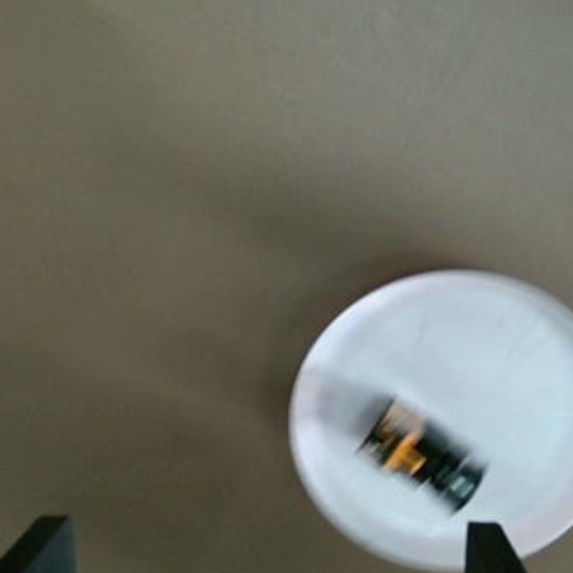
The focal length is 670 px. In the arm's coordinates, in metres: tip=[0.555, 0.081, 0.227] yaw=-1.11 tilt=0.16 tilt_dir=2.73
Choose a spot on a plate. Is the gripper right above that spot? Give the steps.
Plate: at (523, 344)
Spot straight below the gripper: (346, 315)
Offset right in the image ≈ 0.102 m
Offset up in the image ≈ -0.018 m
Image right, in the arm's axes = (cos(yaw), sin(yaw)) = (cos(-1.11), sin(-1.11)) = (0.445, -0.896)
Image up, in the arm's axes = (-sin(yaw), cos(yaw)) = (0.896, 0.445)
Move = offset right × image right + offset up × image up = 0.102 × (0.445, -0.896) + (-0.018) × (0.896, 0.445) = (0.029, -0.099) m
Goal = tip + move = (0.555, 0.081) + (0.029, -0.099) = (0.584, -0.018) m
Distance to move = √(0.029² + (-0.099)²) = 0.103 m
Lined up (within 0.02 m)? 0.103 ≥ 0.02, so no
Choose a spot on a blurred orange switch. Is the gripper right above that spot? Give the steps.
Blurred orange switch: at (421, 456)
Spot straight below the gripper: (346, 315)
Offset right in the image ≈ 0.044 m
Offset up in the image ≈ -0.075 m
Image right, in the arm's axes = (cos(yaw), sin(yaw)) = (cos(-1.11), sin(-1.11)) = (0.445, -0.896)
Image up, in the arm's axes = (-sin(yaw), cos(yaw)) = (0.896, 0.445)
Move = offset right × image right + offset up × image up = 0.044 × (0.445, -0.896) + (-0.075) × (0.896, 0.445) = (-0.048, -0.073) m
Goal = tip + move = (0.555, 0.081) + (-0.048, -0.073) = (0.507, 0.008) m
Distance to move = √((-0.048)² + (-0.073)²) = 0.087 m
Lined up (within 0.02 m)? 0.087 ≥ 0.02, so no
